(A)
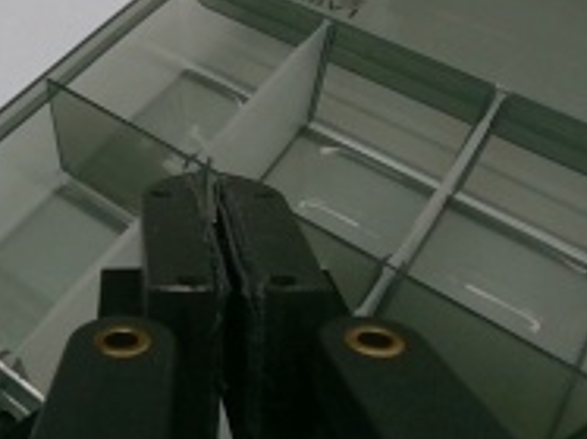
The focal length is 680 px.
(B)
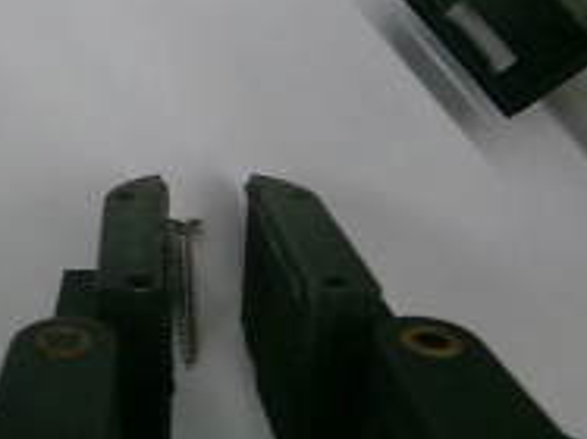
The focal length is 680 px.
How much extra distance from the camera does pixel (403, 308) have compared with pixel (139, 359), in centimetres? 4.5
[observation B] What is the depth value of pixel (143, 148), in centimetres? 11.5
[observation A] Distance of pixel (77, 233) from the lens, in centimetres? 18.5
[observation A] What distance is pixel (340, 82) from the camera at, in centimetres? 23.3
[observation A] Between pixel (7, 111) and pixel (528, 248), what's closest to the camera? pixel (7, 111)
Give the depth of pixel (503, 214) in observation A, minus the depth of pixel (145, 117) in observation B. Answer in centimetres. 9.6
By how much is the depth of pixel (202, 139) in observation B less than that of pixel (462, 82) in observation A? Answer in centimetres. 6.6
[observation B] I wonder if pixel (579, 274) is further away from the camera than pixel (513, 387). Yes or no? Yes
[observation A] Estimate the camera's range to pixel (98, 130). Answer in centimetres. 16.6
